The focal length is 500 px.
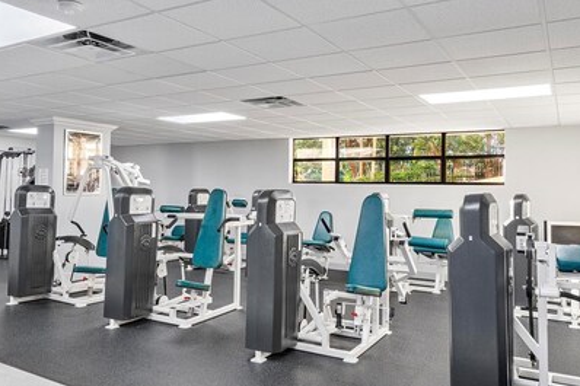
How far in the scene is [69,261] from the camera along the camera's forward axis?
6.22 meters

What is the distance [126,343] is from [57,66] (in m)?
2.48

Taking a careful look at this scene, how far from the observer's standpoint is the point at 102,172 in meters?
7.96

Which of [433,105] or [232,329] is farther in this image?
[433,105]

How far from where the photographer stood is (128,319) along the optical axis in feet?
16.4

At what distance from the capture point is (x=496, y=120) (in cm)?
699

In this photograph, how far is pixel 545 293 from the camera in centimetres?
329

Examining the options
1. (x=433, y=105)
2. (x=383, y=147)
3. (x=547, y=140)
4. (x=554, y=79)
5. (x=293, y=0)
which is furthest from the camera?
(x=383, y=147)

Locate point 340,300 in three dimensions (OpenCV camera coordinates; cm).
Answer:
(48, 104, 498)

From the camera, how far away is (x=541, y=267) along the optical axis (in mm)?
3369

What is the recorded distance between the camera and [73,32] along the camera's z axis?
3.33 metres

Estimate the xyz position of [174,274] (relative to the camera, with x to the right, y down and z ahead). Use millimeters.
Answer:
(-1865, 1298, 8085)

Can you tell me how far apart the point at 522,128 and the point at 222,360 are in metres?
5.96

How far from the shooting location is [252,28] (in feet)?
10.5

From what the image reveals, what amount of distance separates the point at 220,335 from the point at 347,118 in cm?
356

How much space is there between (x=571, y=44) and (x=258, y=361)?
326 centimetres

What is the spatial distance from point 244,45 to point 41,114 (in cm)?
456

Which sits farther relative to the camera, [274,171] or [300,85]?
[274,171]

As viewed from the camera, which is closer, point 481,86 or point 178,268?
point 481,86

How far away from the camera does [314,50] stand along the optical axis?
3.67 m

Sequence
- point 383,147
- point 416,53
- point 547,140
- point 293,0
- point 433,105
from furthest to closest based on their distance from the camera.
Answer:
point 383,147 → point 547,140 → point 433,105 → point 416,53 → point 293,0

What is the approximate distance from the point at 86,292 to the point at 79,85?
9.73 ft

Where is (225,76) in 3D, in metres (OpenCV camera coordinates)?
(-0.59, -1.06, 4.50)
